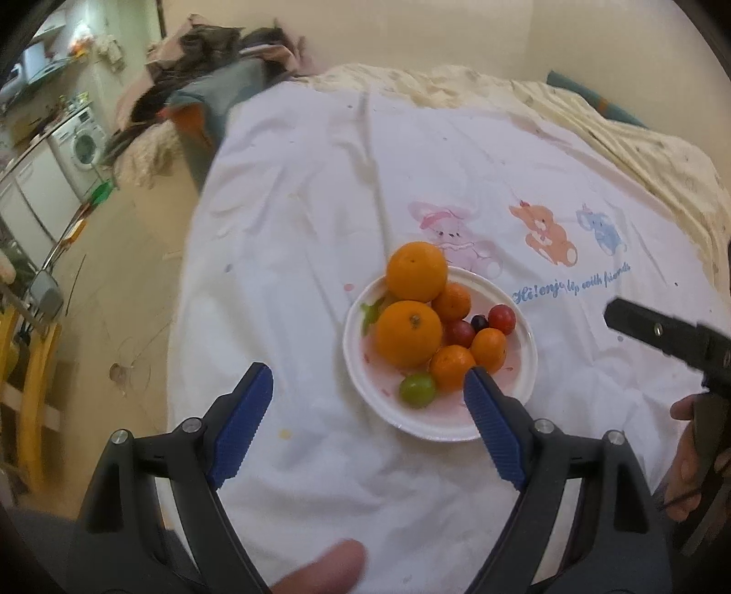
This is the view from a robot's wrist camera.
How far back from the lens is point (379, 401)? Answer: Its depth is about 22.2 centimetres.
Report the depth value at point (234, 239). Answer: Roughly 30.4 centimetres.
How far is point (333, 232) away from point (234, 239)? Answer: Looks like 12.5 centimetres.
